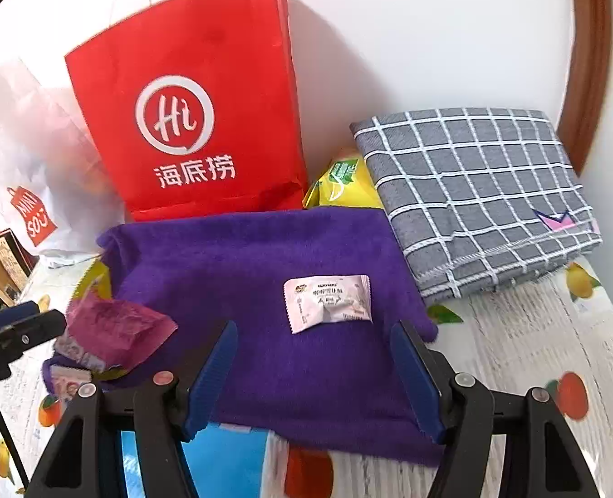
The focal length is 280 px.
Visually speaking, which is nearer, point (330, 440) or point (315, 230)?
point (330, 440)

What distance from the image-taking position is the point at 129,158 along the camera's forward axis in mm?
249

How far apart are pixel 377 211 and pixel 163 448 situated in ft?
0.87

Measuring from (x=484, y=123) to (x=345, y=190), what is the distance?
0.22m

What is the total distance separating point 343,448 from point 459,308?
6.24 inches

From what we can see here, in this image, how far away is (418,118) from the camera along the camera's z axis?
0.974 feet

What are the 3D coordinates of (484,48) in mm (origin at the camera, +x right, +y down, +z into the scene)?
(243, -279, 250)

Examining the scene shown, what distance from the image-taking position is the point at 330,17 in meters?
0.25

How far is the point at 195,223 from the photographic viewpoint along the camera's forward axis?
0.30 meters

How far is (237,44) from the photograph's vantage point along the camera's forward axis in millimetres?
180

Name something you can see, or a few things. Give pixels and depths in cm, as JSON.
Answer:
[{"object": "purple towel", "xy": [263, 261], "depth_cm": 28.4}, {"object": "small white candy packet", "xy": [329, 304], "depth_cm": 22.3}]

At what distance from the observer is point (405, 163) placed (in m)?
0.28

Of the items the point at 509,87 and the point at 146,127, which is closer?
the point at 146,127

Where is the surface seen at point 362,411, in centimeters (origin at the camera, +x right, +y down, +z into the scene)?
(3.7, 10.9, 16.2)

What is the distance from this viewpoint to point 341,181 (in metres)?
0.30

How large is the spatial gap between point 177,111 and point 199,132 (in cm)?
3.1

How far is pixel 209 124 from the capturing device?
23.1cm

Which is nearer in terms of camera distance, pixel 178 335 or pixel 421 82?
pixel 178 335
